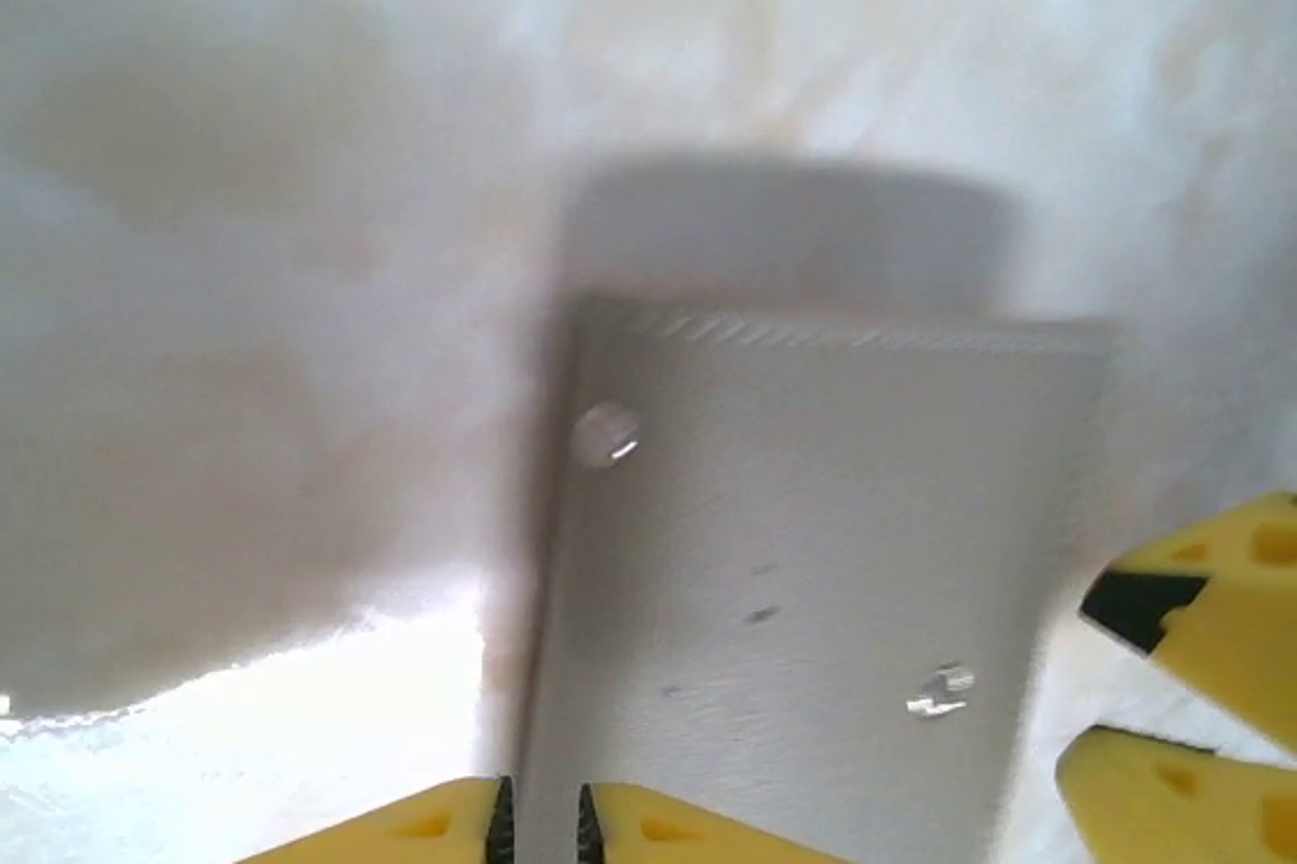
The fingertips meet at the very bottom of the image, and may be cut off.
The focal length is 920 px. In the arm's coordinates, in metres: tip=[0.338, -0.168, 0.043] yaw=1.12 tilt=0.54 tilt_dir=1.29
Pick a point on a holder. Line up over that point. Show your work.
Holder: at (786, 624)
Going straight down, the gripper lands at: (430, 683)
Error right in the picture ≈ 0.037 m
Error up in the picture ≈ 0.010 m
Picture right, in the arm's axes = (cos(yaw), sin(yaw)) = (cos(1.12), sin(1.12)) = (0.436, 0.900)
Picture up, in the arm's axes = (-sin(yaw), cos(yaw)) = (-0.900, 0.436)
Move = error right × picture right + error up × picture up = 0.037 × (0.436, 0.900) + 0.010 × (-0.900, 0.436) = (0.007, 0.038) m
Goal = tip + move = (0.338, -0.168) + (0.007, 0.038) = (0.345, -0.130) m
Length of the move = √(0.007² + 0.038²) = 0.039 m
Lined up before moving (within 0.02 m)? 0.039 ≥ 0.02, so no
